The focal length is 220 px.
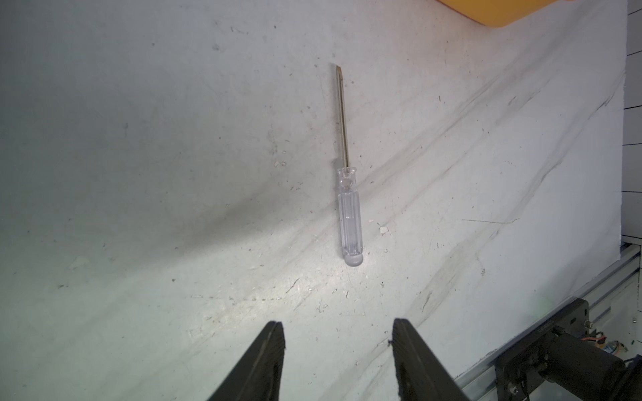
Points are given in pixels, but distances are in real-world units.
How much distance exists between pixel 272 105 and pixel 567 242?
0.426 metres

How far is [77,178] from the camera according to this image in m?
0.122

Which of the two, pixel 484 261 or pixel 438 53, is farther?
pixel 484 261

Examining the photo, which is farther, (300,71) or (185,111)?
(300,71)

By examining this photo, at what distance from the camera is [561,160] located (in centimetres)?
29.0

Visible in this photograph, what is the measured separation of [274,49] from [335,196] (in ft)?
0.342

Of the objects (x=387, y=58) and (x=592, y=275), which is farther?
(x=592, y=275)

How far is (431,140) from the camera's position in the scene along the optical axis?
0.207 m

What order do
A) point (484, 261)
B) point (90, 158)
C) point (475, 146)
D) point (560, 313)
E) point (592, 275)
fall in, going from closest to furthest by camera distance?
point (90, 158), point (475, 146), point (484, 261), point (560, 313), point (592, 275)

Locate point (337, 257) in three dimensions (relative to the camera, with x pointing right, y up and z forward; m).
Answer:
(0.006, -0.044, 0.185)

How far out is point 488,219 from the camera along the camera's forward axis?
0.819ft

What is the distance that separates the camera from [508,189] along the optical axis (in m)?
0.256

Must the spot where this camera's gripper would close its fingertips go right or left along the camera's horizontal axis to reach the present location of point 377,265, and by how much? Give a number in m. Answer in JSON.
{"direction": "right", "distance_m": 0.042}

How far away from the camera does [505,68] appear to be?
9.15 inches

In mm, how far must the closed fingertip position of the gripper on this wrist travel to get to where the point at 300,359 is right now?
115

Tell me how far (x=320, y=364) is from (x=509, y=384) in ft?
0.862

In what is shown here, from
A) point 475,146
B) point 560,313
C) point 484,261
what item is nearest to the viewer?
point 475,146

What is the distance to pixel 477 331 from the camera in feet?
0.867

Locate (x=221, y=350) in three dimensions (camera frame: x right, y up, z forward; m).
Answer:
(-0.077, -0.099, 0.159)

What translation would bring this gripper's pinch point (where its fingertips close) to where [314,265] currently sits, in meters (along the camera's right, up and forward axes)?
(-0.012, 0.002, 0.083)

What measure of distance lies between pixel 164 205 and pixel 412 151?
0.191 metres

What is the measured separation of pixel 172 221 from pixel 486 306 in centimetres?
32.5

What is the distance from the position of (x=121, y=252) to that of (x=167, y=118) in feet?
0.259

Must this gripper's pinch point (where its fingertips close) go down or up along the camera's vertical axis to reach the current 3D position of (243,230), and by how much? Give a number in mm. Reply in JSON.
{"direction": "up", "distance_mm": 31}

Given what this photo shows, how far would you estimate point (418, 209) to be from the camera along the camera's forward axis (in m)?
0.211

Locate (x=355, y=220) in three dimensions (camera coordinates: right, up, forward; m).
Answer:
(0.022, -0.015, 0.186)

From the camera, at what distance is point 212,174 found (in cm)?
14.5
